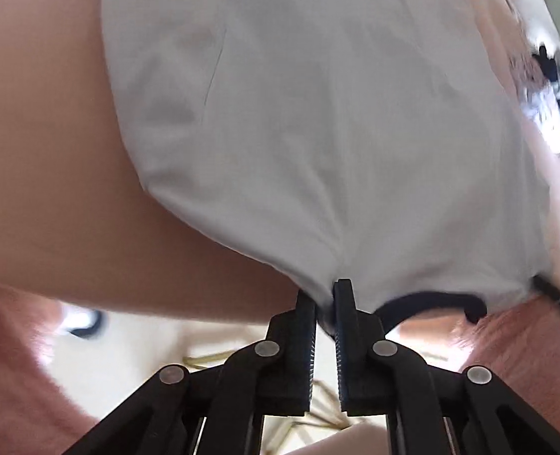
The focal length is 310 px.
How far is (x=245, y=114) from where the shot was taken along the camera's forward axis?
0.437 feet

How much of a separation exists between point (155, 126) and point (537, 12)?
123.5cm

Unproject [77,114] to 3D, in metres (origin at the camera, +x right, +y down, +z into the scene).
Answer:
(-0.105, -0.054, 0.126)

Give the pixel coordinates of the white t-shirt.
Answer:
(327,115)

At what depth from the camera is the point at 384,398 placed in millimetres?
65

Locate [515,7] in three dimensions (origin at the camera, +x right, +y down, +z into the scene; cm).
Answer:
(67.7, -65.6, 53.7)

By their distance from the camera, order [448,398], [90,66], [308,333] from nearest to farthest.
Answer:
[448,398]
[308,333]
[90,66]

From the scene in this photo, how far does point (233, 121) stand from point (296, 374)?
0.10 meters

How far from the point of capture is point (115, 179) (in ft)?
0.44

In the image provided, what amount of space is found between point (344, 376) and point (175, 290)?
0.309 ft

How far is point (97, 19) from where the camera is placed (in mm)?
129

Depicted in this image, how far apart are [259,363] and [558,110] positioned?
591 mm

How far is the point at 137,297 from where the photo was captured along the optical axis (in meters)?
0.13

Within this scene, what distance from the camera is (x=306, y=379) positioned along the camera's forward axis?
72 millimetres

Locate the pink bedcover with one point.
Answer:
[11,115]

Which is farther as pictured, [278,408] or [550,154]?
[550,154]

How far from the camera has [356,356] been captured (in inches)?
3.02

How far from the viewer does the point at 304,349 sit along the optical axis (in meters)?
0.08

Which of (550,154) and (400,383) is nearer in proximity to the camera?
(400,383)
